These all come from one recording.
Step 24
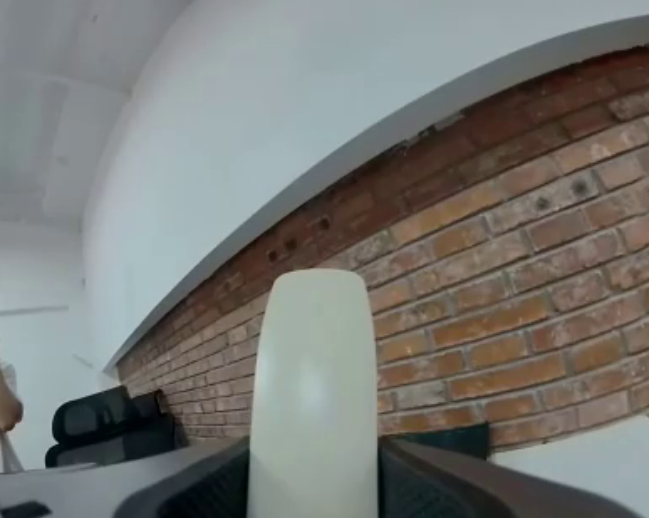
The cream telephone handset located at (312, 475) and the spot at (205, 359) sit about forty-two inches from each other.
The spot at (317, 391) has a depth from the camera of three inches.
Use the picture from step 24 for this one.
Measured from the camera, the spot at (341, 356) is four inches away.
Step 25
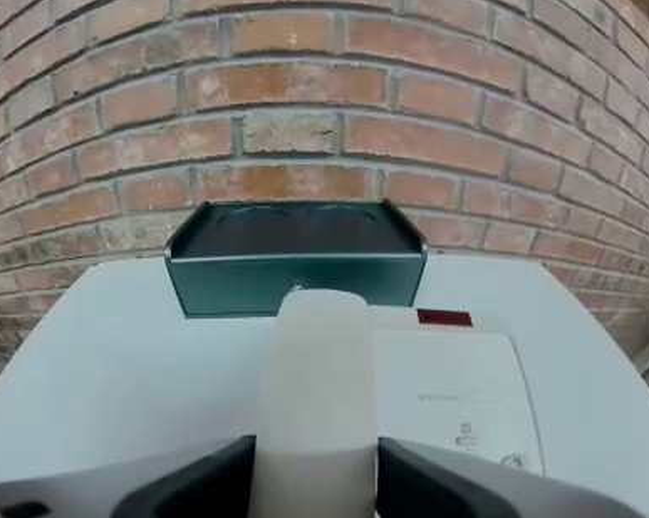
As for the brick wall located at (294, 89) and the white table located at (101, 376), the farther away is the brick wall.
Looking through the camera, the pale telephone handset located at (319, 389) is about four inches away.
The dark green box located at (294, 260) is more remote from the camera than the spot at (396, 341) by three inches.
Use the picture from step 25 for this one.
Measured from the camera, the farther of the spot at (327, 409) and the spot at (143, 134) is the spot at (143, 134).
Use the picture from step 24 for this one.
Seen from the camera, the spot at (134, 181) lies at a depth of forty-seven inches.
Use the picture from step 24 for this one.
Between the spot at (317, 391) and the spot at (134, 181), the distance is sixty-three inches.
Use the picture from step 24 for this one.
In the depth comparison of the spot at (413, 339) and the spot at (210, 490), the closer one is the spot at (210, 490).
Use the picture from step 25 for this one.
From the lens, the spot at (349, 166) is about thirteen inches away.
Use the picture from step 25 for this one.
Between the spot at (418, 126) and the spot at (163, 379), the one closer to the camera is the spot at (163, 379).
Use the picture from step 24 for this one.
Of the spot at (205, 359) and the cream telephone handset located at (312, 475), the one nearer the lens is the cream telephone handset located at (312, 475).
